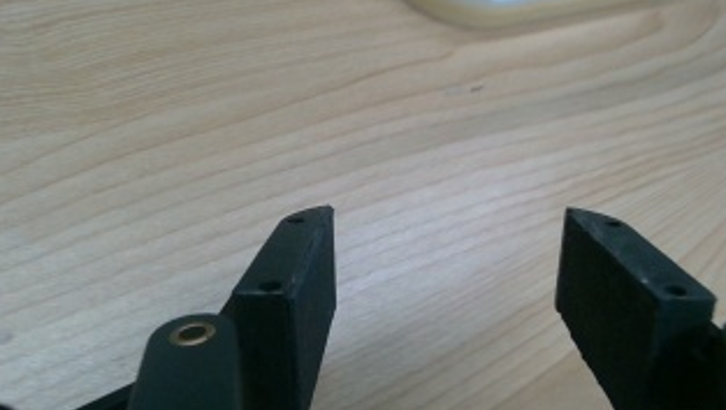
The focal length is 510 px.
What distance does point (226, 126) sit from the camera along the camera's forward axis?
0.165 metres

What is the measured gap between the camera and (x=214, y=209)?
0.480 ft

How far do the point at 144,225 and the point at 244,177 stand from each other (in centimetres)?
3.1

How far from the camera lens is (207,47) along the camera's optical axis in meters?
0.185

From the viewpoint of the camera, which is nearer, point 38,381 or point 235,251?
point 38,381

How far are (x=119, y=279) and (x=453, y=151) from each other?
0.107 meters

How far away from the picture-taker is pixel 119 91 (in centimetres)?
16.7

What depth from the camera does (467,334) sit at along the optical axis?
0.133 metres

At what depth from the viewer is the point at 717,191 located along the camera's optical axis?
0.179 metres

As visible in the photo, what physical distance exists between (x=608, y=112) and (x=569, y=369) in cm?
11.4

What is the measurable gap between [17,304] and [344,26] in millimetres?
145

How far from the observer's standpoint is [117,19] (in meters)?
0.187

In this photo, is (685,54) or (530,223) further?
(685,54)

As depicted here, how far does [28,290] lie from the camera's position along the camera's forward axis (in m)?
0.126

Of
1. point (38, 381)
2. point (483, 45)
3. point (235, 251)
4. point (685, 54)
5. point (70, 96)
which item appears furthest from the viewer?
point (685, 54)

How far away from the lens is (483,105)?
0.617 ft

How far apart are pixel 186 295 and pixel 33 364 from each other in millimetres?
35

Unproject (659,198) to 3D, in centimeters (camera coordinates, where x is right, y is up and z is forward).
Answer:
(10.7, 0.3, 17.3)

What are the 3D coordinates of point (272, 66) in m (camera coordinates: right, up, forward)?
(-0.032, 0.050, 0.184)

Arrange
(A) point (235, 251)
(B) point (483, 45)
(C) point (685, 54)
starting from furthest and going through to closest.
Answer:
1. (C) point (685, 54)
2. (B) point (483, 45)
3. (A) point (235, 251)

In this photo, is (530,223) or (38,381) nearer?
(38,381)

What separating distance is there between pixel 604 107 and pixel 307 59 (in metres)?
0.119

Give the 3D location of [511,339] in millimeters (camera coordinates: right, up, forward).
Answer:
(41, -37, 134)
